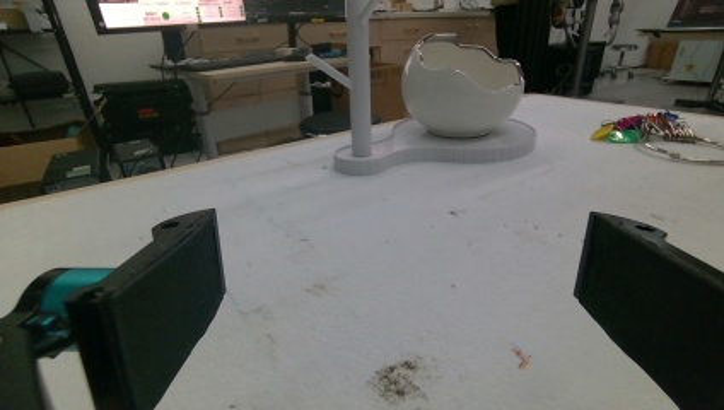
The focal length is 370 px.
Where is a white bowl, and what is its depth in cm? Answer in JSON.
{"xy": [463, 84], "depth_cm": 37.0}
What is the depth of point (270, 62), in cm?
156.5
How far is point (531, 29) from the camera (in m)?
2.644
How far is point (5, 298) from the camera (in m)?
0.218
